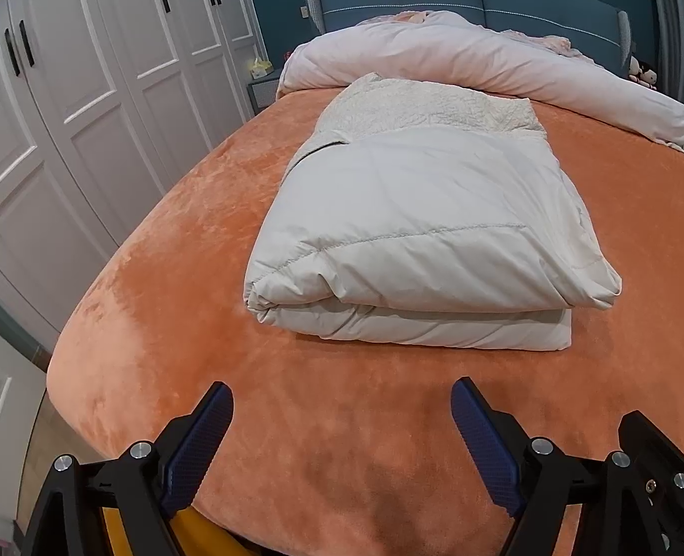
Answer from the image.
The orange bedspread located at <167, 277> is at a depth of 35.0 cm.
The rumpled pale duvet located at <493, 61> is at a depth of 67.2 cm.
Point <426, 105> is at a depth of 29.5 cm.
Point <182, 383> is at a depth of 24.2 cm.
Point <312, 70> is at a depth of 88.6 cm.
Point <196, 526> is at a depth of 15.4 cm.
